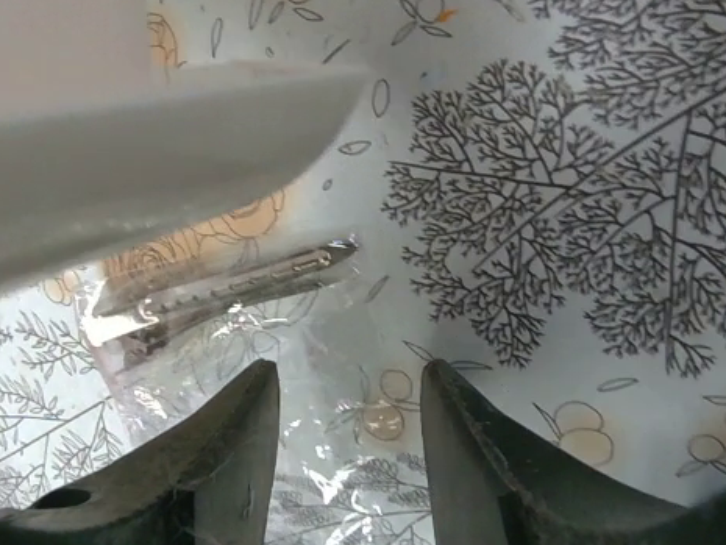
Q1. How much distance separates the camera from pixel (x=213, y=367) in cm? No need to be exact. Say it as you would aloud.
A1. nineteen centimetres

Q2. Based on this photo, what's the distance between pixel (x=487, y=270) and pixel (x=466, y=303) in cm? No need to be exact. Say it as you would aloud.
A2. one centimetre

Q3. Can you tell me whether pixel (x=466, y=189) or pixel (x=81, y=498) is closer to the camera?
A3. pixel (x=81, y=498)

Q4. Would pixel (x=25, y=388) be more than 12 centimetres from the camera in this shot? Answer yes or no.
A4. yes

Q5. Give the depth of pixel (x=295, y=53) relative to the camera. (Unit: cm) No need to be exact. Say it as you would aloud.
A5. fifteen centimetres

